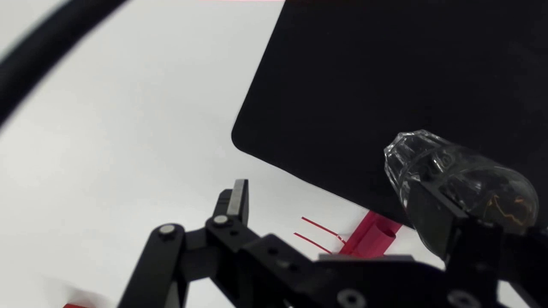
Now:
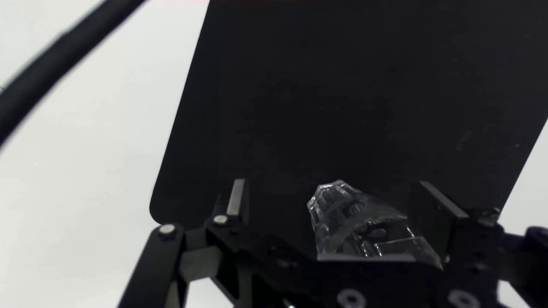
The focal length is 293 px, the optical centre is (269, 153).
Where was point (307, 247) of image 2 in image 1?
[376, 192]
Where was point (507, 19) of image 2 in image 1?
out of view
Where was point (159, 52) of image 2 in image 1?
out of view
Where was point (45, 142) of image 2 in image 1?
[143, 63]
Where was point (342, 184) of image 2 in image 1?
[426, 133]
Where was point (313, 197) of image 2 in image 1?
[391, 145]
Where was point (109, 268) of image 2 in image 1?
[191, 186]
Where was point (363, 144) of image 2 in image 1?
[457, 95]
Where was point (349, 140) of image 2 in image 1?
[443, 90]
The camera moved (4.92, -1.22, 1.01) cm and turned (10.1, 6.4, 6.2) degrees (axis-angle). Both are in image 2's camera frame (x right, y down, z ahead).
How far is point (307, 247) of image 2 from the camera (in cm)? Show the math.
Match in image 1: (376, 192)
Lens distortion: small
Without the rotation = (376, 192) rotated by (-10.1, -6.4, -6.2) degrees = (350, 234)
Parallax in x = 350 - 307 = 43 px
Pixels from centre = 350 - 269 = 81 px
Depth = (focal length * move right - pixels from centre * move ahead) / parallax = (293 * 4.92 - 81 * 1.01) / 43 = (1441.56 - 81.81) / 43 = 1359.75 / 43 = 31.6 cm
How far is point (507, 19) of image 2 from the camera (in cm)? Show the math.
Match in image 1: out of view, so can't triangulate
Depth by eye ≈ 29.2 cm
